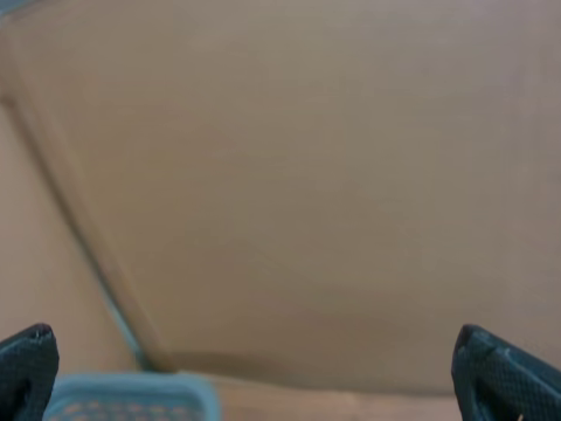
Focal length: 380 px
distance from camera to the point at column 421, row 178? Measure in millimeters.
=> 505
distance from camera to the grey basket at column 125, row 399? Measure in millimeters.
=> 507
distance from camera to the point at column 26, row 267? Measure in millimeters.
=> 636
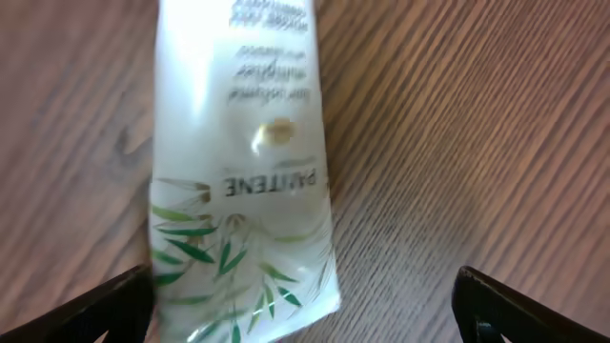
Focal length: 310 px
distance from camera to the point at column 101, row 287? Measure in millimeters.
=> 76
distance from camera to the point at column 54, row 68? Measure in millimeters.
=> 116
distance from camera to the white Pantene tube at column 238, row 171? Measure in millimeters.
=> 98
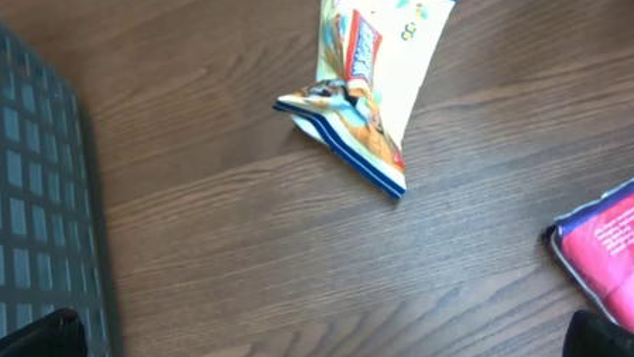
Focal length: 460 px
distance from camera to the bag at column 367, row 74? Measure in millimeters.
=> 395
distance from camera to the point at column 44, row 167? Measure in millimeters.
=> 359
distance from camera to the point at column 445, row 312? Measure in millimeters.
=> 382
